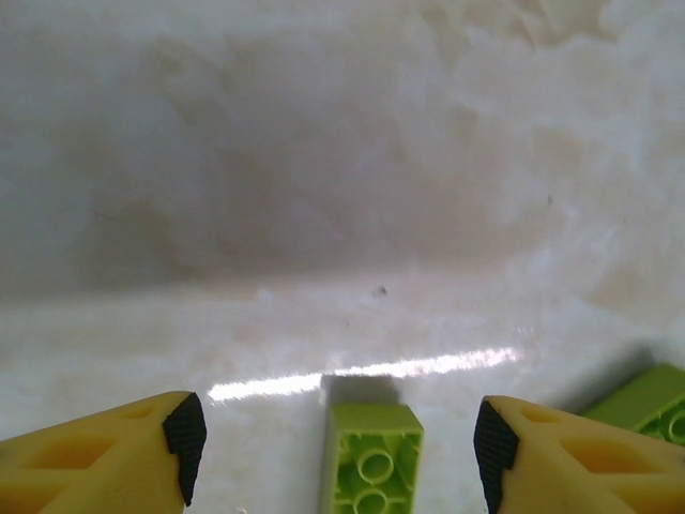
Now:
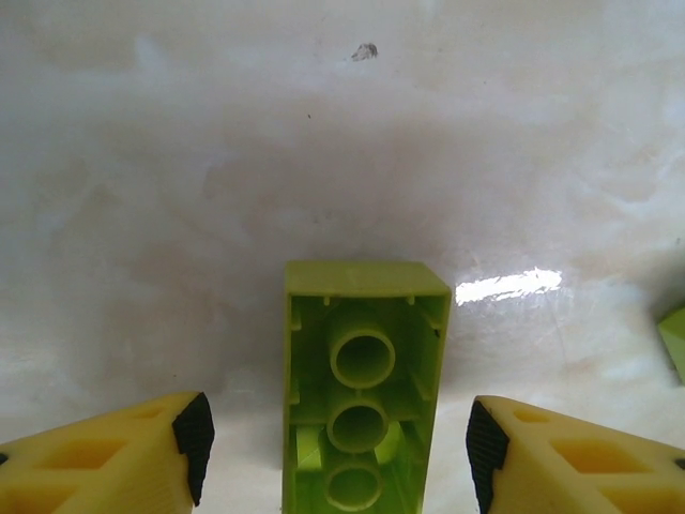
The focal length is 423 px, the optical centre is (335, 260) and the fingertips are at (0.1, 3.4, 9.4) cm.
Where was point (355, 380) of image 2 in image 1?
[370, 477]
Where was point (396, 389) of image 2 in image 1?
[392, 481]
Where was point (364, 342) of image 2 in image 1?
[376, 457]
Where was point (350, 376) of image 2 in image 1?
[368, 475]
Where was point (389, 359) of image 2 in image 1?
[389, 466]
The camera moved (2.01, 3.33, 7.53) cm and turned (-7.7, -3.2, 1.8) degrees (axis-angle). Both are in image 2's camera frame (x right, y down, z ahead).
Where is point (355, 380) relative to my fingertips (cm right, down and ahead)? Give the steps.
Match in image 1: (370, 477)
Lens distortion: small
Corrected for the turn = (370, 477) rotated by (7.7, 3.2, -1.8) degrees = (397, 409)
Disparity in x = 397 - 355 = 42 px
Pixels from centre = 397 - 335 = 62 px
Depth = (focal length * move right - pixels from centre * move ahead) / disparity = (423 * 2.01 - 62 * 7.53) / 42 = (850.23 - 466.86) / 42 = 383.37 / 42 = 9.1 cm
Right of the camera = (x - centre x) * depth / focal length = (355 - 335) * 9.1 / 423 = 0.4 cm
Down from the camera = (y - centre y) * depth / focal length = (380 - 260) * 9.1 / 423 = 2.6 cm
From the fingertips = (right, down, depth) - fingertips = (0.4, 2.6, 9.1) - (0.1, 3.4, 9.4) = (0.3, -0.8, -0.3) cm
Is that point where the fingertips would close? yes
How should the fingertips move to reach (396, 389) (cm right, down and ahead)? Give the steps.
Match in image 1: (392, 481)
Lens distortion: small, but there's too little parallax to triangulate reliably
Estimated depth ~ 9.9 cm
Right of the camera = (x - centre x) * depth / focal length = (396 - 335) * 9.9 / 423 = 1.4 cm
Down from the camera = (y - centre y) * depth / focal length = (389 - 260) * 9.9 / 423 = 3.0 cm
From the fingertips = (right, down, depth) - fingertips = (1.4, 3.0, 9.9) - (0.1, 3.4, 9.4) = (1.3, -0.4, 0.5) cm
Is that point where the fingertips would close? maybe
